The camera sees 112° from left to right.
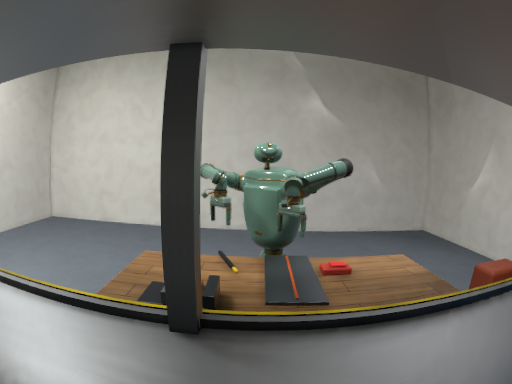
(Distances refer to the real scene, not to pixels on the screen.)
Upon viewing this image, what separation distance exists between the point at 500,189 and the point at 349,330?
4442 millimetres

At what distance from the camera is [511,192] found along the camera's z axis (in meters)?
2.670

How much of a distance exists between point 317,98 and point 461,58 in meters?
4.792

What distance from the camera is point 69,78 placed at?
4557 millimetres

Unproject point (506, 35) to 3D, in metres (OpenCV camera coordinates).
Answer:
(0.360, -0.225, 0.204)

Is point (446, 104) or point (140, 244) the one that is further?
point (446, 104)

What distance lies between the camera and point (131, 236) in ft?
13.369

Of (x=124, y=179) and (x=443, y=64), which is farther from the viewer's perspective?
(x=124, y=179)

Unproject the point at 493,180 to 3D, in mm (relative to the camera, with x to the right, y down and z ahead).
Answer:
(3902, -189, 3076)

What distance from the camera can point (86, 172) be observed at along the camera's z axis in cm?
480.9

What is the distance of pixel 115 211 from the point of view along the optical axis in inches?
193.53

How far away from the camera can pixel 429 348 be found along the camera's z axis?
0.378 m

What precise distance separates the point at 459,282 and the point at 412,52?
3.311 metres

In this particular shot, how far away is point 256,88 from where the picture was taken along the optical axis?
4730 millimetres

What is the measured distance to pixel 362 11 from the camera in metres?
0.273

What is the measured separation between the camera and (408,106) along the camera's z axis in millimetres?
4822

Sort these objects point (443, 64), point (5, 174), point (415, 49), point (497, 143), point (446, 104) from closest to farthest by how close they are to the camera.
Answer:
point (415, 49), point (443, 64), point (497, 143), point (5, 174), point (446, 104)

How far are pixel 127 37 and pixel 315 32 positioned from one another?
31.3cm

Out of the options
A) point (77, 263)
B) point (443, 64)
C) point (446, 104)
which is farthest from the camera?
point (446, 104)

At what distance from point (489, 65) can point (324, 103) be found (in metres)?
4.805

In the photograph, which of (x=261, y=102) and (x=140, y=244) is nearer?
(x=140, y=244)

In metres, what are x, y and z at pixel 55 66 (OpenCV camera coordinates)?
(-0.444, -0.278, 0.417)

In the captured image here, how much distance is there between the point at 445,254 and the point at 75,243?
19.391 ft
